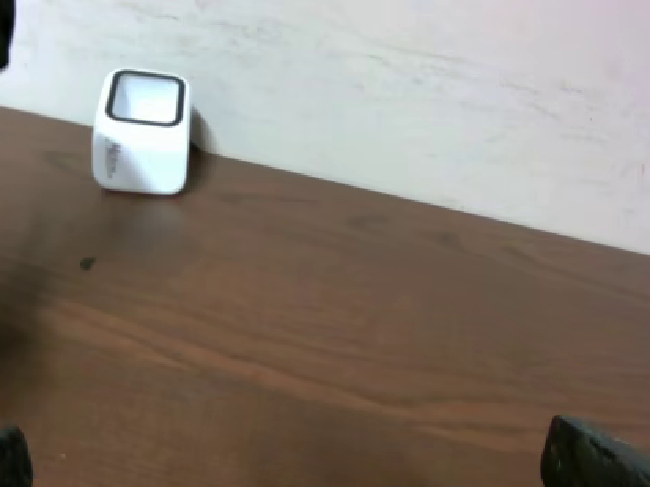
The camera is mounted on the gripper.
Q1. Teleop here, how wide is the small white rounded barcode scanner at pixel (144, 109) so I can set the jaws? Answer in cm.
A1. Somewhere near 8.4 centimetres.

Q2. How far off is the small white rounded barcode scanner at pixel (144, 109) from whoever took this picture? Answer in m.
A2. 0.493 metres.

